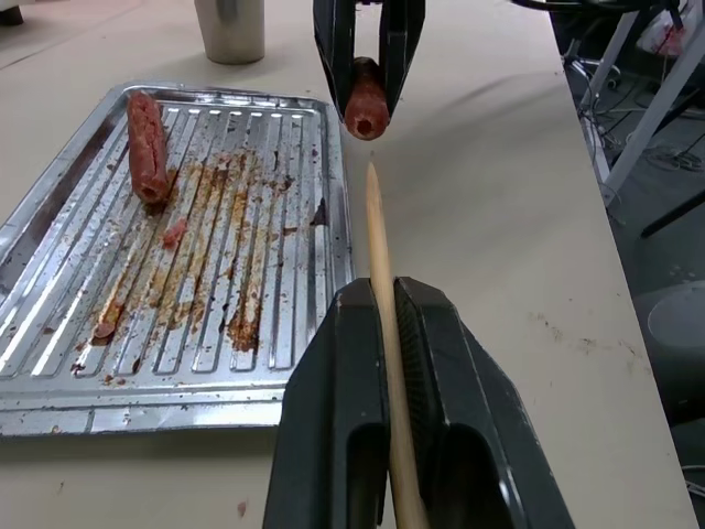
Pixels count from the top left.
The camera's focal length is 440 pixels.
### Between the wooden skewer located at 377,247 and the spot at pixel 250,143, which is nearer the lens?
The wooden skewer located at 377,247

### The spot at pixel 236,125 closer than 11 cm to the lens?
No

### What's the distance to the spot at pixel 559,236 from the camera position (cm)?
Approximately 22 cm

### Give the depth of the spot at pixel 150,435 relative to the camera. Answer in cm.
Approximately 14 cm

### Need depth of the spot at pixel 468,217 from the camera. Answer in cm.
Approximately 22 cm

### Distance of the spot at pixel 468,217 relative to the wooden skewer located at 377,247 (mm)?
Approximately 121 mm

